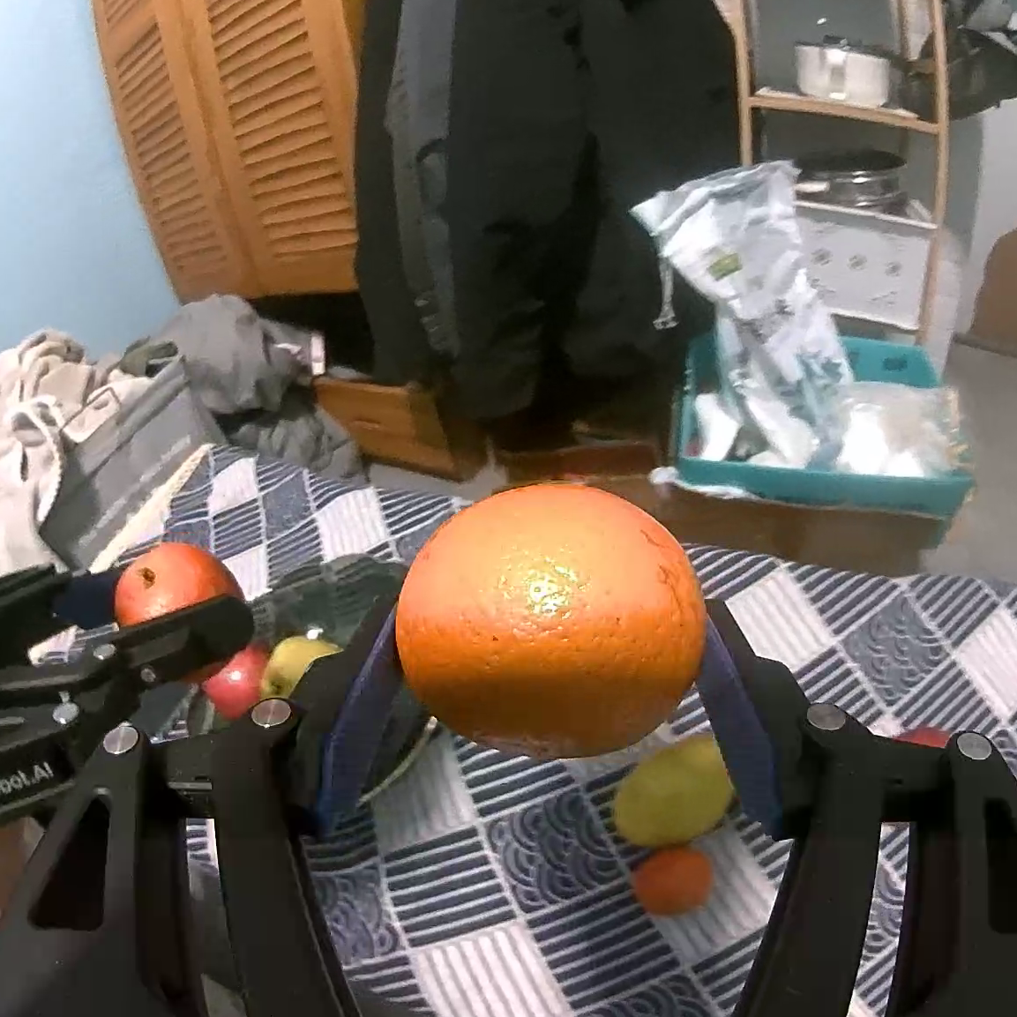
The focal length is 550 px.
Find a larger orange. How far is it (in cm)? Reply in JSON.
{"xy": [549, 618], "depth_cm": 8.9}
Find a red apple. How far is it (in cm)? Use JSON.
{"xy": [235, 686], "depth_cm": 34.1}
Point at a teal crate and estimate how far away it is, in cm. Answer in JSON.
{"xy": [877, 360], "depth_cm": 65.0}
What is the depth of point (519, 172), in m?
0.53
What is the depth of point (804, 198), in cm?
68.1
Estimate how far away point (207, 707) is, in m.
0.37
